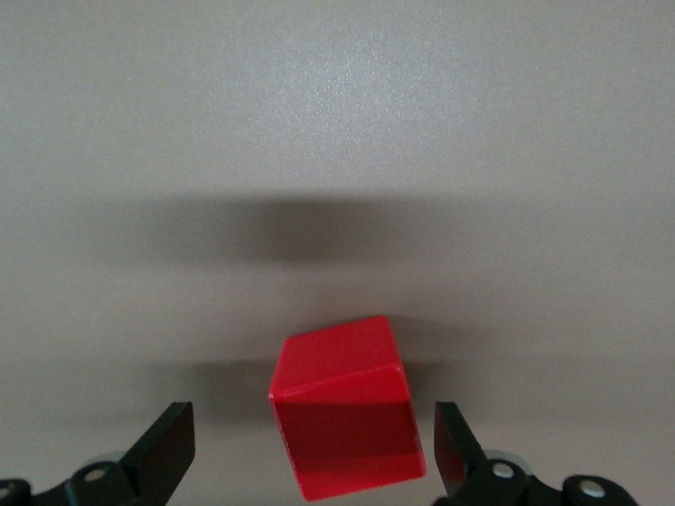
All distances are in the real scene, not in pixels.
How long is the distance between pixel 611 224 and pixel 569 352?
6.2cm

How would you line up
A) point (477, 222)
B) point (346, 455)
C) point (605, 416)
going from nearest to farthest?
point (346, 455) < point (477, 222) < point (605, 416)

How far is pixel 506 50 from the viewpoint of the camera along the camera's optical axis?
0.159 meters

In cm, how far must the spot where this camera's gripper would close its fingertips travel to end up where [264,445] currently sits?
5.5

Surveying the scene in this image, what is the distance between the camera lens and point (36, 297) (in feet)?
0.592

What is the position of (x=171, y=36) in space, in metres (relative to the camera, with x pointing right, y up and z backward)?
(-0.065, 0.085, -0.156)

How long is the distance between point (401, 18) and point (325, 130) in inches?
2.00

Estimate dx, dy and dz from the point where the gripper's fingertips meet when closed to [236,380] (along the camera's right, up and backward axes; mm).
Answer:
(-39, 5, -28)

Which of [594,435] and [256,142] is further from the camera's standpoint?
[594,435]

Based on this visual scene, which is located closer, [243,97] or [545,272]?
[243,97]

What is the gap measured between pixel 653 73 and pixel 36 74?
0.799ft

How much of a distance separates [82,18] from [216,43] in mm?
51

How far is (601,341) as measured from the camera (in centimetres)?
19.0

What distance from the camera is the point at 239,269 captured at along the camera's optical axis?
17.9cm

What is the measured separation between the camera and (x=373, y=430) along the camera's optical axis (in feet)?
0.489

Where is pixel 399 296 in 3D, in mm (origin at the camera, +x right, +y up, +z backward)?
(26, -18, -183)

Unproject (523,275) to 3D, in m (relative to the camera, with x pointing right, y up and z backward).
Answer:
(0.082, -0.008, -0.182)

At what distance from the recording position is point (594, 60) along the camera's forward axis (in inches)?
6.31

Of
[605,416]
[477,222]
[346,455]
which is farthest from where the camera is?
[605,416]

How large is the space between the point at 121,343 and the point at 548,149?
0.206 m

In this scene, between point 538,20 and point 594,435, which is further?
point 594,435

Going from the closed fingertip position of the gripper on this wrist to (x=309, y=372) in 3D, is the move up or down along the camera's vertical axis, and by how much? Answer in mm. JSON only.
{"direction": "up", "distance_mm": 19}

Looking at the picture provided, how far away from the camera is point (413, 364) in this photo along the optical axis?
0.192 meters

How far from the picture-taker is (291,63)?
159 mm

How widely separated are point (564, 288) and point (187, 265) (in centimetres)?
16.9

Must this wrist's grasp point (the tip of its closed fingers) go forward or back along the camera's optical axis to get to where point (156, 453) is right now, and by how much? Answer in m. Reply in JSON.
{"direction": "back", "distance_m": 0.044}

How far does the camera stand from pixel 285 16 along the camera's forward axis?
15.5 centimetres
